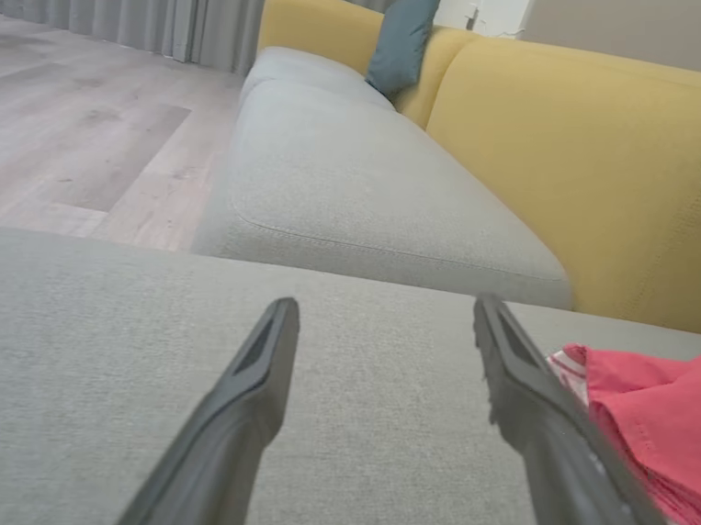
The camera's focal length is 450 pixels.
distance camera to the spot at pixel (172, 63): 3082 mm
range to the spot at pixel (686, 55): 960 mm
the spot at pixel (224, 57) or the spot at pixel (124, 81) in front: The spot at pixel (124, 81)
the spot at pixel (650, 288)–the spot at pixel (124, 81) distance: 2518 mm
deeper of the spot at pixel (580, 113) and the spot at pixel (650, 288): The spot at pixel (580, 113)
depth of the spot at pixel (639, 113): 676 mm
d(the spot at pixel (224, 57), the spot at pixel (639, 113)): 3271 mm
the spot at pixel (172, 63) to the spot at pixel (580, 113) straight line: 2978 mm
